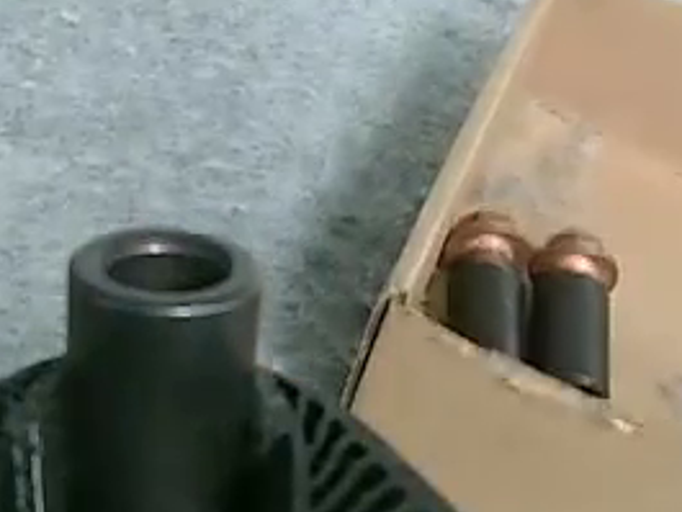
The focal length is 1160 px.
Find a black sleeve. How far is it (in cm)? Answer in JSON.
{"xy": [160, 330], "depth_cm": 10.3}
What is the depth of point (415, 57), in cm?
36.4
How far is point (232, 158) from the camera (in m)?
0.309
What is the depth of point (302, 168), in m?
0.311
